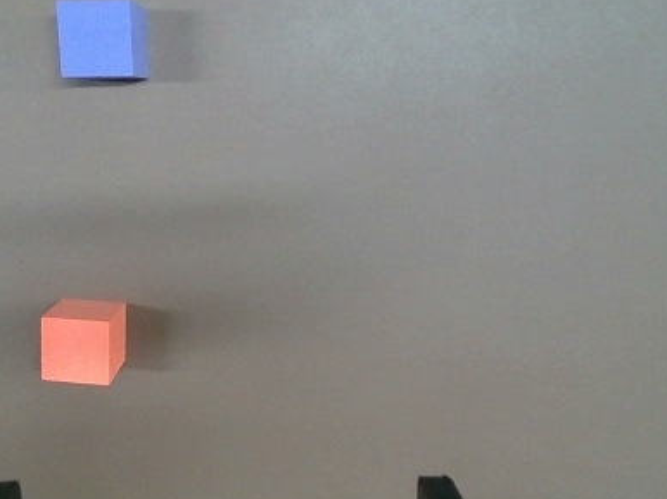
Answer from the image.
From where the picture was taken, the surface at (467,323) is about 65.2 centimeters away.
The photo places the surface at (515,454) at a depth of 68.5 centimeters.
The estimated depth of the surface at (322,441) from the camera is 67.3 centimeters.
Straight-line distance, the surface at (507,408) to the surface at (322,441): 18.4 centimeters.
